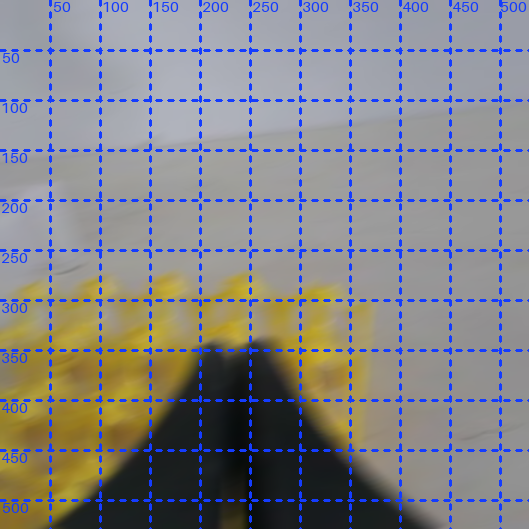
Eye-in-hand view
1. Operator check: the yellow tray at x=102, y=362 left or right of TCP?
Confirmed: left.
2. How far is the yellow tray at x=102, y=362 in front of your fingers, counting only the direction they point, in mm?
Around 243 mm to go.
